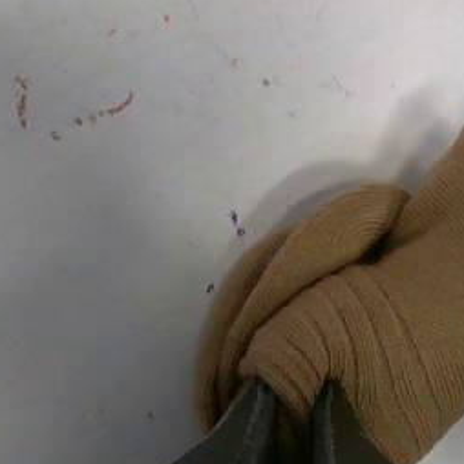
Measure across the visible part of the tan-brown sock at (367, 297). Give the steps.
Real size ~ 5.5 cm
Opposite edges: (305, 220), (461, 416)
Apparent size = sqrt((461 - 305)**2 + (416 - 220)**2) = 251 px
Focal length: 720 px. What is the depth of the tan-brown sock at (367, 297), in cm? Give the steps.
Distance from the camera = focal length * real size / apparent size = 720 * 5.5 / 251 = 15.8 cm
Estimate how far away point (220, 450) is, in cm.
10.2
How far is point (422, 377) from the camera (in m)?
0.148
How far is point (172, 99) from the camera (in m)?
0.151
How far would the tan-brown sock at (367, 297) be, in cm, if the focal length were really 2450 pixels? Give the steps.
Distance from the camera = focal length * real size / apparent size = 2450 * 5.5 / 251 = 53.7 cm
